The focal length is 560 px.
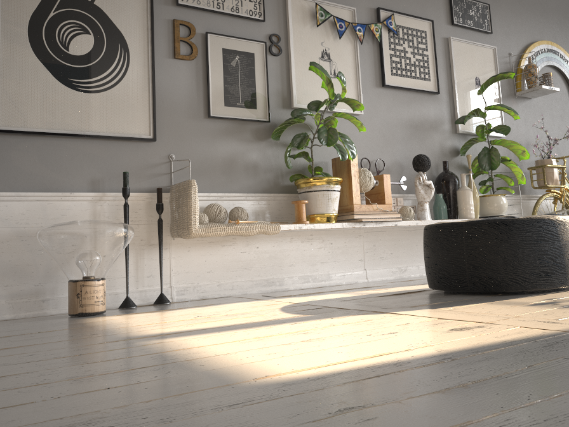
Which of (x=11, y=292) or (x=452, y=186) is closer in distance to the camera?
(x=11, y=292)

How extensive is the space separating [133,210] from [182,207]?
0.98ft

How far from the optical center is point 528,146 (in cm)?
492

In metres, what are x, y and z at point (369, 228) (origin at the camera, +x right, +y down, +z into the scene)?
(0.57, 0.10, 3.79)

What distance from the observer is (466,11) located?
462cm

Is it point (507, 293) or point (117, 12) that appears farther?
point (117, 12)

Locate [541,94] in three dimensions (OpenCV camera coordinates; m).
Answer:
(2.29, -1.06, 4.90)

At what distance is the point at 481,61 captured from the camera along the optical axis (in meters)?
4.66

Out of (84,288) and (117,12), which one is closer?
(84,288)

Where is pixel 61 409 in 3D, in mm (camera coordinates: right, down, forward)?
(-398, 348, 1040)

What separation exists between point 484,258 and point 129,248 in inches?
70.8

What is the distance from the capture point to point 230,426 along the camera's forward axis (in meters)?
0.88

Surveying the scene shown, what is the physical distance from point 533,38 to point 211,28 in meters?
3.31

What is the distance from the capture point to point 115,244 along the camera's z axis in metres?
2.59

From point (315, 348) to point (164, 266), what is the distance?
181 cm

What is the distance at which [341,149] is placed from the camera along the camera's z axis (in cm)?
336

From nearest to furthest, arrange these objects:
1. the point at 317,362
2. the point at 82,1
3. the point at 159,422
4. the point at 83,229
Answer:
the point at 159,422
the point at 317,362
the point at 83,229
the point at 82,1

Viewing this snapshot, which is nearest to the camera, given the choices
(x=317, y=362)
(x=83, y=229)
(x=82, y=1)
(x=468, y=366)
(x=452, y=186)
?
(x=468, y=366)

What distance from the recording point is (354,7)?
400 cm

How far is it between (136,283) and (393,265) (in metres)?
1.82

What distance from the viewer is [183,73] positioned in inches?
129

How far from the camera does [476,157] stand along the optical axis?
14.6ft

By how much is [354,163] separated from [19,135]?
6.26ft
